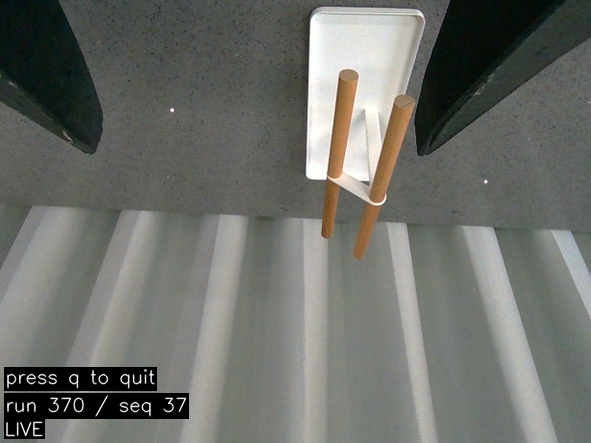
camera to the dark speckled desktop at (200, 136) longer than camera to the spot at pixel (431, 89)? Yep
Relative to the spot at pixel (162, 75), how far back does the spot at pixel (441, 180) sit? About 13.8cm
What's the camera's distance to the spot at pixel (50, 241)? About 63.3cm
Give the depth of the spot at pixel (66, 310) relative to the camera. About 60.6cm
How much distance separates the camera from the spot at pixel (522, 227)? About 67.0cm
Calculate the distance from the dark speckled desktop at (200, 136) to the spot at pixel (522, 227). About 56.4cm
